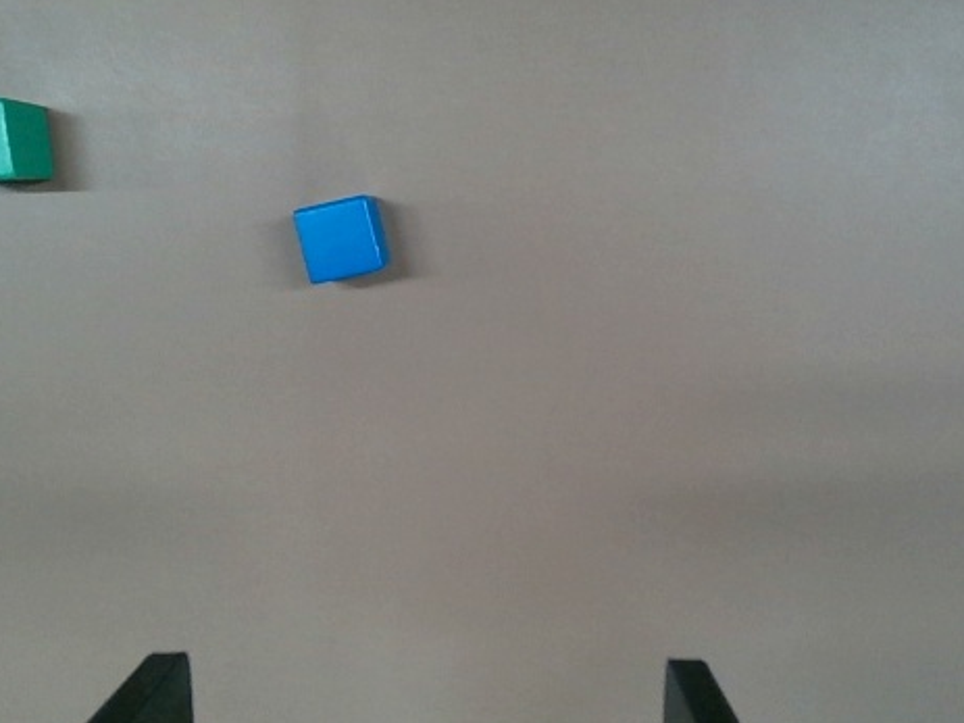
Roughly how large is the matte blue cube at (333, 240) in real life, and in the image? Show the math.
True span ~ 5.3 cm
Endpoints: (302, 248), (382, 230)
Apparent span = sqrt((382 - 302)**2 + (248 - 230)**2) = 82 px
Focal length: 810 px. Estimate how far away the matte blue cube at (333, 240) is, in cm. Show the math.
Distance from the camera = focal length * true span / apparent span = 810 * 5.3 / 82 = 52.4 cm
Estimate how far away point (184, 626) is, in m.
0.636
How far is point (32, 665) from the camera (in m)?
0.642
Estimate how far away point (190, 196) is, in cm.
56.4
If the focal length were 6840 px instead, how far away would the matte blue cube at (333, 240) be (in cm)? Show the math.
Distance from the camera = focal length * true span / apparent span = 6840 * 5.3 / 82 = 442.1 cm
